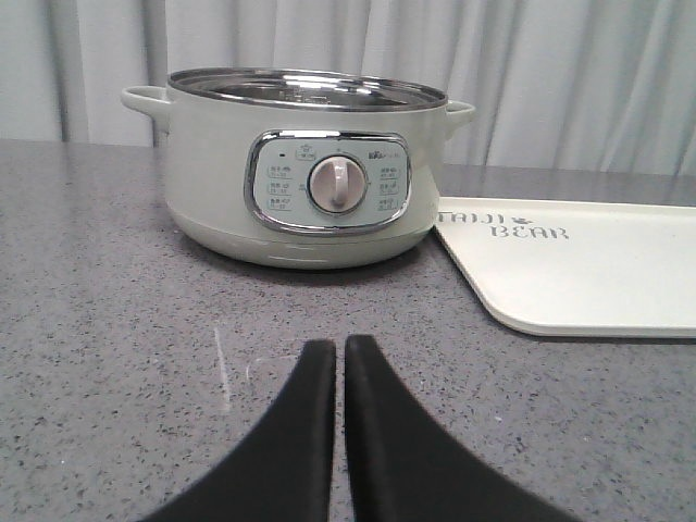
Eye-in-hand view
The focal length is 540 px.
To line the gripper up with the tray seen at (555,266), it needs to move 19.3 cm right.
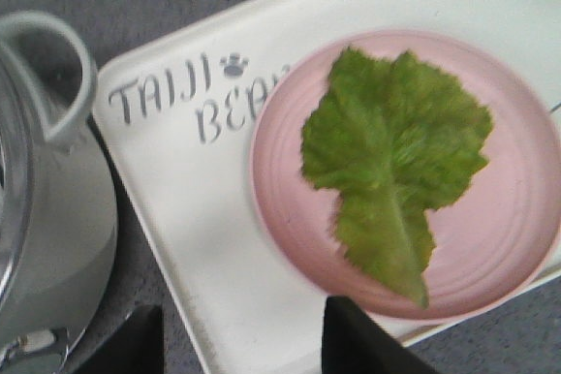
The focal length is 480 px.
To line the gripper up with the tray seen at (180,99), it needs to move 4.0 cm left.
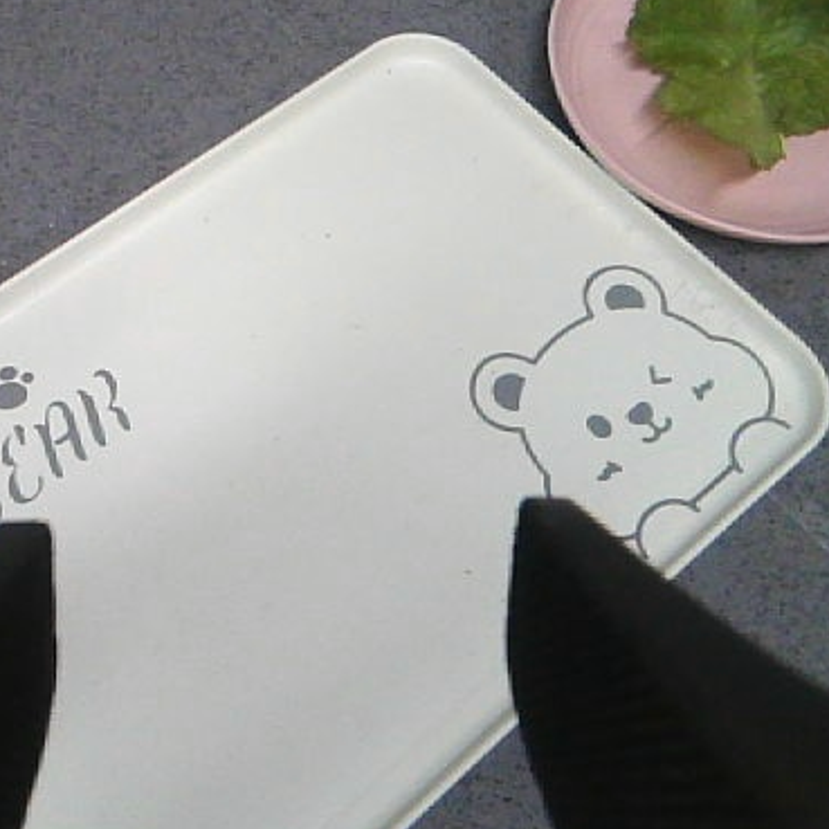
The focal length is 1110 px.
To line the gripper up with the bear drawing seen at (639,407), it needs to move 15.6 cm right.
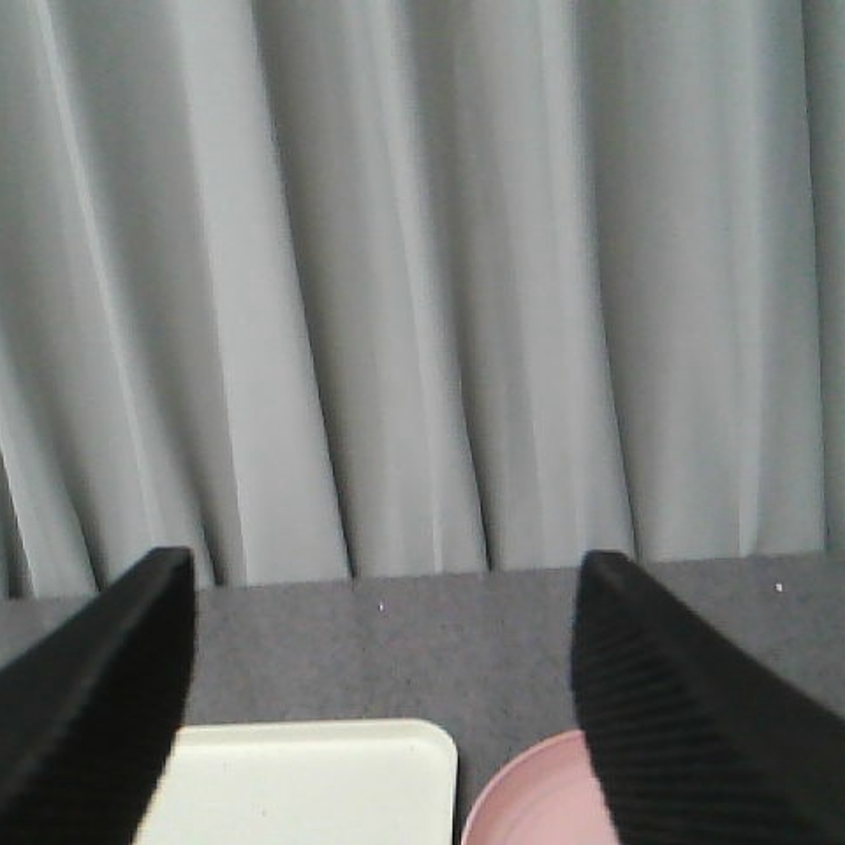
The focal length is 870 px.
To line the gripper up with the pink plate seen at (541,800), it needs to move 8.8 cm right.
